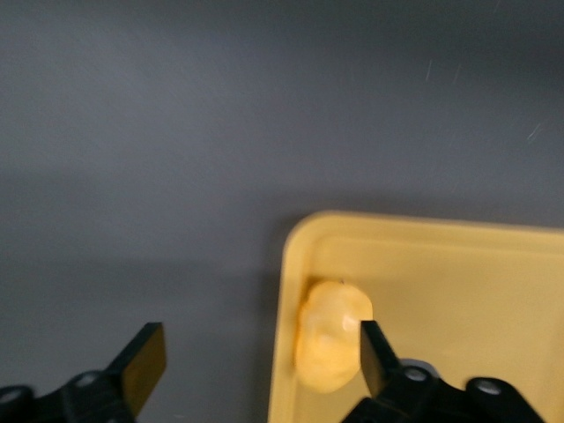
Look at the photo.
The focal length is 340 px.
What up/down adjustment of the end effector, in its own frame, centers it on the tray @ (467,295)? down by 2.4 cm
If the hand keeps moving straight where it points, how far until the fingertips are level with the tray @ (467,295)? 14.5 cm
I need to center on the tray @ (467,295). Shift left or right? right
